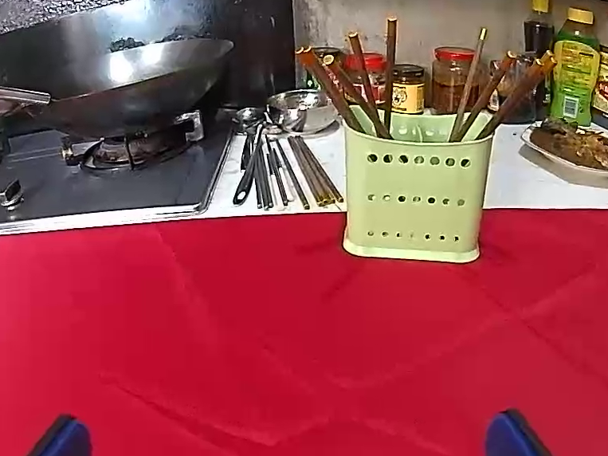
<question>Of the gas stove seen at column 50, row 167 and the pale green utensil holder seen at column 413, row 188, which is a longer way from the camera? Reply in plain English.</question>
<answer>Seen from the camera, of the gas stove seen at column 50, row 167 and the pale green utensil holder seen at column 413, row 188 the further one is the gas stove.</answer>
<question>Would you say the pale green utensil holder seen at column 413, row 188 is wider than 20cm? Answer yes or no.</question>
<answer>no</answer>
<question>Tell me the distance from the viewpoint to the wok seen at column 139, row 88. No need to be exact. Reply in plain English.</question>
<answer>In this image, the depth of the wok seen at column 139, row 88 is roughly 57cm.</answer>
